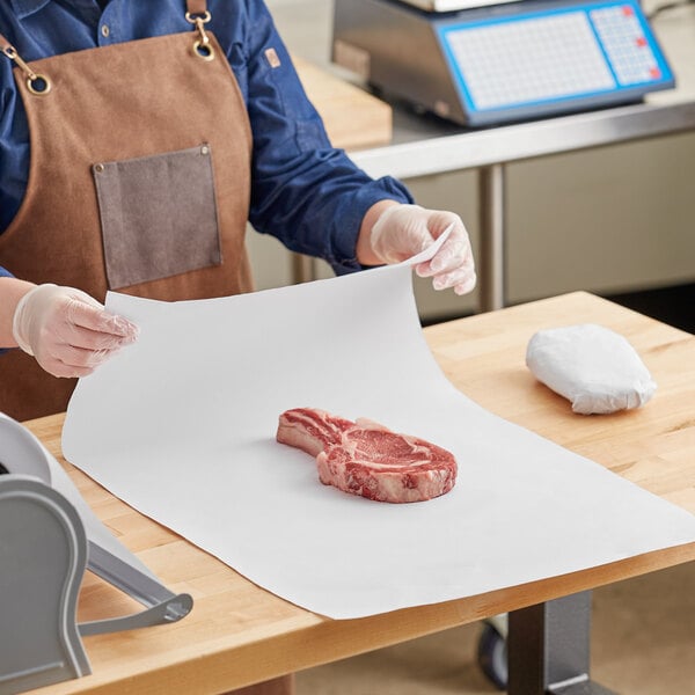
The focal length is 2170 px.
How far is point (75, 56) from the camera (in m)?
3.18
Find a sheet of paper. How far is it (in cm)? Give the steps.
Position in the image: (276, 491)
Edges: (81, 380), (693, 538)
Size in pixels = √((693 - 81)² + (538 - 380)²) = 632 px
Real size ≈ 80.7 cm
Depth = focal length × real size / size in pixels = 2170 × 80.7 / 632 = 277.1 cm
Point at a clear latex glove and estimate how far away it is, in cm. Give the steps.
Position in the image: (68, 330)
Edges: (14, 316), (132, 342)
Size in pixels = √((132 - 14)² + (342 - 316)²) = 121 px
Real size ≈ 14.7 cm
Depth = focal length × real size / size in pixels = 2170 × 14.7 / 121 = 263.6 cm
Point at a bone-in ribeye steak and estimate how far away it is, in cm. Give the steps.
Position in the image: (370, 456)
Edges: (279, 426), (453, 484)
Size in pixels = √((453 - 279)² + (484 - 426)²) = 183 px
Real size ≈ 22.8 cm
Depth = focal length × real size / size in pixels = 2170 × 22.8 / 183 = 270.4 cm
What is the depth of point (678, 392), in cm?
294.1
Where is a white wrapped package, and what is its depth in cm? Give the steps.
Position in the image: (590, 368)
Edges: (528, 343), (652, 393)
Size in pixels = √((652 - 528)² + (393 - 343)²) = 134 px
Real size ≈ 18.0 cm
Depth = focal length × real size / size in pixels = 2170 × 18.0 / 134 = 291.5 cm
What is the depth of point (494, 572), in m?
2.48
